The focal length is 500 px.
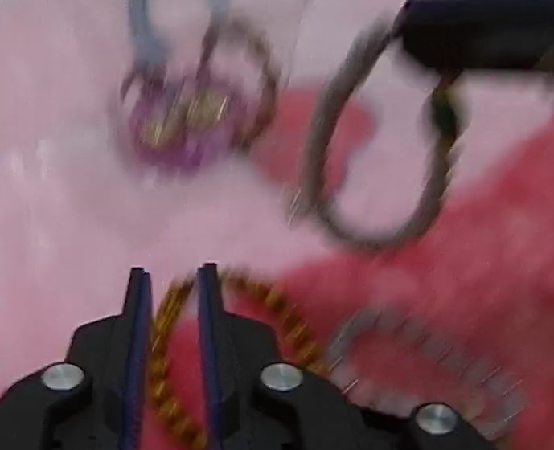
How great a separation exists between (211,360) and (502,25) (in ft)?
0.32

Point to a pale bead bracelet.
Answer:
(421, 366)

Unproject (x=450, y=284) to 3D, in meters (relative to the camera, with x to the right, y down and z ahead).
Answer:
(0.068, 0.024, 0.185)

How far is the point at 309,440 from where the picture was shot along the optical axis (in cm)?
6.9

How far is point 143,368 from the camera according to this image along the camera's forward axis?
8.8 centimetres

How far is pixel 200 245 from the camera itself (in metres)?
0.19

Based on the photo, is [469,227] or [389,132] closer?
[469,227]

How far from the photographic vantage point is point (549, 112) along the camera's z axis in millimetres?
268

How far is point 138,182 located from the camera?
20.3cm

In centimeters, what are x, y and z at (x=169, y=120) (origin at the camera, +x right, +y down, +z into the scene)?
(-5.0, -4.9, 22.6)

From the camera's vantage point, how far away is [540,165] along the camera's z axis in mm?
233

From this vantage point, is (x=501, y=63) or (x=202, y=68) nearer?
(x=501, y=63)

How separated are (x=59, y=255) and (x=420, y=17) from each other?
5.78 inches

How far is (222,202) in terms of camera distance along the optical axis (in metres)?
0.20

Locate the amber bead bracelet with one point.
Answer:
(159, 369)

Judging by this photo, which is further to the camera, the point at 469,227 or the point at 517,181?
the point at 517,181

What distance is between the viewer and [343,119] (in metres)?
0.24

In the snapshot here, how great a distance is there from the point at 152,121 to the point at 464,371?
0.17 meters

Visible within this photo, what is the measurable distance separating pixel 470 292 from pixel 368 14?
0.759 feet
